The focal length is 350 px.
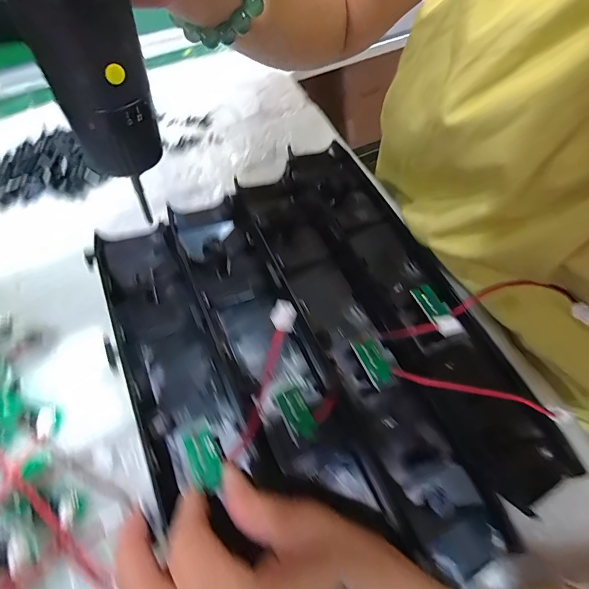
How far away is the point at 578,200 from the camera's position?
130mm

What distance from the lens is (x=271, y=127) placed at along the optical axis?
320 mm

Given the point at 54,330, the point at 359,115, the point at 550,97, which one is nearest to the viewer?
the point at 550,97

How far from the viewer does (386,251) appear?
251mm

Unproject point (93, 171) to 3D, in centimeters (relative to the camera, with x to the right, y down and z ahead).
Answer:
(-16.7, -10.2, 28.7)

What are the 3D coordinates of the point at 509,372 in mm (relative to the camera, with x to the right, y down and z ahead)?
(141, 51, 228)

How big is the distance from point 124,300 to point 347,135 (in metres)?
1.056

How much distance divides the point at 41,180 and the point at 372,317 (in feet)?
0.939

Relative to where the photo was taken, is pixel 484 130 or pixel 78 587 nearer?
pixel 484 130

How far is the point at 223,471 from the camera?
177 millimetres

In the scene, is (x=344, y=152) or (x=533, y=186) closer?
(x=533, y=186)

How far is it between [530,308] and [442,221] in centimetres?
7.5

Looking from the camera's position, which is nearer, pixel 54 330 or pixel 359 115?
pixel 54 330

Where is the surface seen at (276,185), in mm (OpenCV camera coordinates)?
(-14, -87, 279)

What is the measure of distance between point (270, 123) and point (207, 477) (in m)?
0.291

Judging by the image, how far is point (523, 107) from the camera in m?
0.126

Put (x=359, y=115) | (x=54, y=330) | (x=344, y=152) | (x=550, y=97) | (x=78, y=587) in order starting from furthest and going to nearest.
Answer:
1. (x=359, y=115)
2. (x=344, y=152)
3. (x=54, y=330)
4. (x=78, y=587)
5. (x=550, y=97)

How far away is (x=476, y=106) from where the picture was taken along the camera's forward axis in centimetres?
14.1

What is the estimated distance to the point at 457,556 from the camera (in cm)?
16.9

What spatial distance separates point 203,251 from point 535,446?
24.0cm

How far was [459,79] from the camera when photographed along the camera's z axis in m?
0.143

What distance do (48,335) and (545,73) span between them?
0.286 m

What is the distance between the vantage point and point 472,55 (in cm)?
13.6
